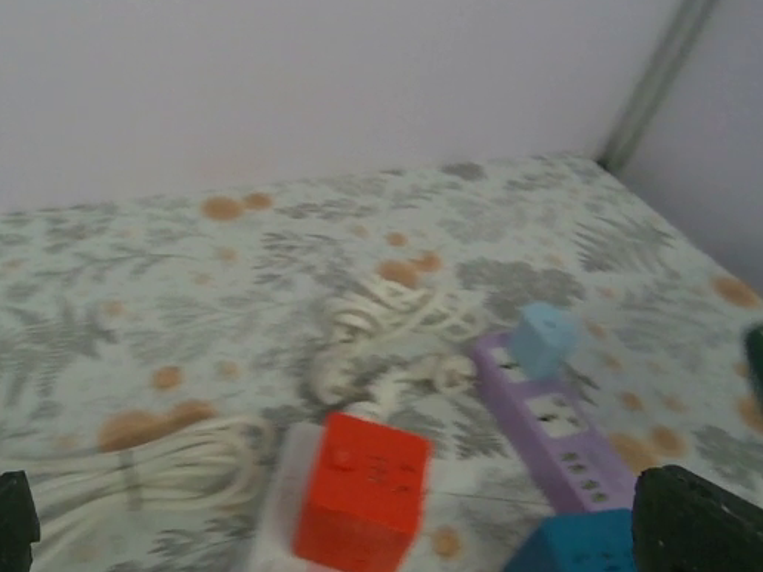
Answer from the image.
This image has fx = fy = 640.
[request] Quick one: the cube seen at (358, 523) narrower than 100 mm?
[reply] yes
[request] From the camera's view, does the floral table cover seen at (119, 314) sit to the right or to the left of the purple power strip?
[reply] left
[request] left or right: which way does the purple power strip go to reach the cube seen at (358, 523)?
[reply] left
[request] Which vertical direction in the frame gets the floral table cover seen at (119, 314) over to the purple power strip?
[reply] down
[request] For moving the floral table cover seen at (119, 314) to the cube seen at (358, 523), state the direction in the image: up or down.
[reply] down
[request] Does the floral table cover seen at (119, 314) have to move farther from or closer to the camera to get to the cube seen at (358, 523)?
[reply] closer
